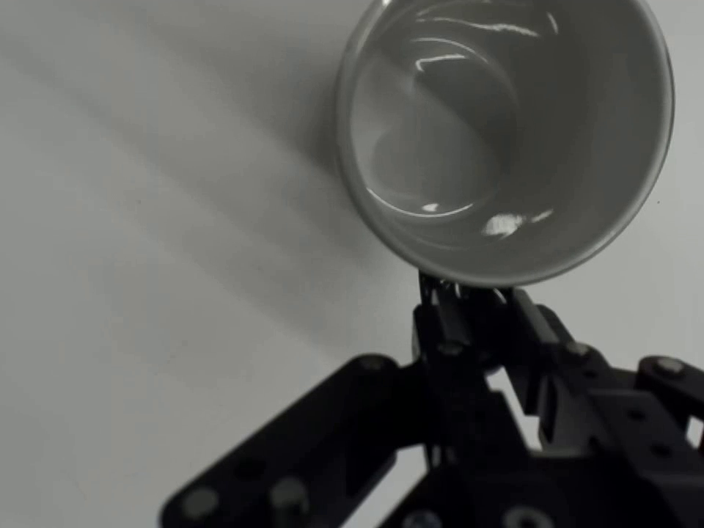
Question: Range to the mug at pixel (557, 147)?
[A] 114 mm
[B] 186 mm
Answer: B

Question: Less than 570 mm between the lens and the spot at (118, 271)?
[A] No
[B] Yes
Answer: B

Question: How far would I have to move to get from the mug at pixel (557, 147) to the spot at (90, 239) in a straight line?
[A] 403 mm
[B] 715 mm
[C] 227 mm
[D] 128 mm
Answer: C

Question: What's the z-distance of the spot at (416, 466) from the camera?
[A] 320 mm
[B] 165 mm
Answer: A

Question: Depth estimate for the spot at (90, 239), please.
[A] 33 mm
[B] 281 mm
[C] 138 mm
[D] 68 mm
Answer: B

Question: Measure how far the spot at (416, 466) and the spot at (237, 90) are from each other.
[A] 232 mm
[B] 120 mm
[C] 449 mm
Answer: A

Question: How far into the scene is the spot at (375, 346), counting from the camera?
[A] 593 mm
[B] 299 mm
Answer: B

